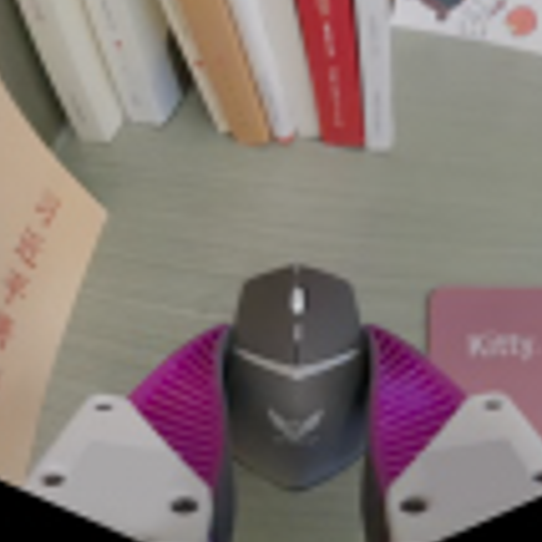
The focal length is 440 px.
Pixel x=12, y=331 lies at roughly 19.3 centimetres from the camera.
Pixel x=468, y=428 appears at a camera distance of 9.3 centimetres.
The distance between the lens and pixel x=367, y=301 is 23.9 centimetres.
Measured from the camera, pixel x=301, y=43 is 21.5 centimetres away.
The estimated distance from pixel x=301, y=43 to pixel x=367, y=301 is 14.5 centimetres.
